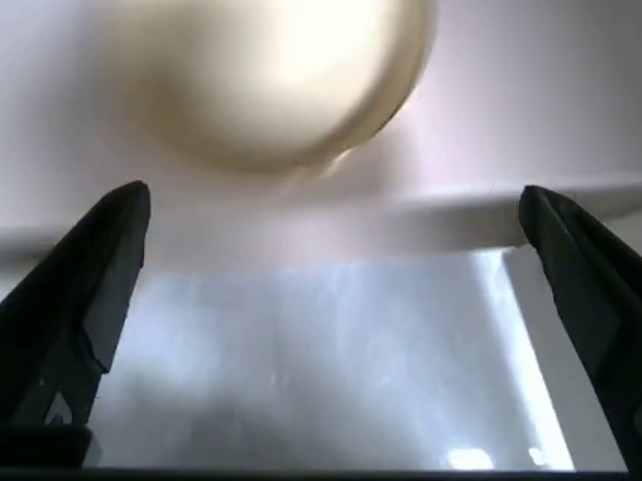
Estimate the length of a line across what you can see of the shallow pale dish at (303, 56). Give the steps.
Physical size: about 17.2 cm
Edge pixels: (113, 56), (426, 56)
Size in pixels = 426 - 113 = 313 px
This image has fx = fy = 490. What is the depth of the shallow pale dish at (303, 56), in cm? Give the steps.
Distance = focal length * physical size / size in pixels = 490 * 17.2 / 313 = 26.9 cm
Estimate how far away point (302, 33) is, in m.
0.269
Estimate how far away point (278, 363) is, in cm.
62.6
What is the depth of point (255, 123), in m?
0.266
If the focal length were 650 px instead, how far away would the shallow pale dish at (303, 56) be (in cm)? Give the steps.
Distance = focal length * physical size / size in pixels = 650 * 17.2 / 313 = 35.7 cm
